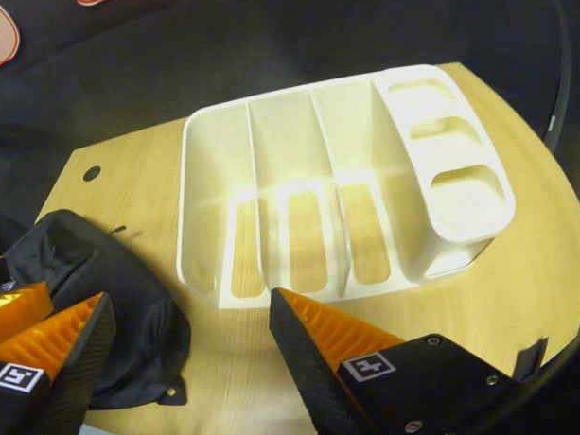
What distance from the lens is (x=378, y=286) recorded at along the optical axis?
0.357 metres

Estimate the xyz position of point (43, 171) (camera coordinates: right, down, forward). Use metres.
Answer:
(-0.801, -0.156, 0.755)

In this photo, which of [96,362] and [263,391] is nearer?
[96,362]

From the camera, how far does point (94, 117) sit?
60.5 cm

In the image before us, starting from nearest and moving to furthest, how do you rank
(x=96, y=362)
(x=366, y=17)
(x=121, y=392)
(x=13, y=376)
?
(x=13, y=376)
(x=96, y=362)
(x=121, y=392)
(x=366, y=17)

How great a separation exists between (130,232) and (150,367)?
0.287 m

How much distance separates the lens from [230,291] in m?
0.386

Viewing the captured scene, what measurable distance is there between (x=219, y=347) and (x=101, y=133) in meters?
0.683

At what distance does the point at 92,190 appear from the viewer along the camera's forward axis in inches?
23.25

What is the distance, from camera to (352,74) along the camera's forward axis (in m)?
0.591

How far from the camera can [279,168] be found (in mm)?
459

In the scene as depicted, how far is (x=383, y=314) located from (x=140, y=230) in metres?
0.416

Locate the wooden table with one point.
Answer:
(528, 283)

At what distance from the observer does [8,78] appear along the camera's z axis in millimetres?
409

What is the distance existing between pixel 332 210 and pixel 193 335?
0.882 ft

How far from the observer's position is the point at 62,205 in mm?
577

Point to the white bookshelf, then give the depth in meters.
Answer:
[338,179], 0.471 meters

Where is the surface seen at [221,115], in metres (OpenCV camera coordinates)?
(-0.082, -0.147, 0.363)

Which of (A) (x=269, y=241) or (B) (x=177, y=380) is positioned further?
(A) (x=269, y=241)
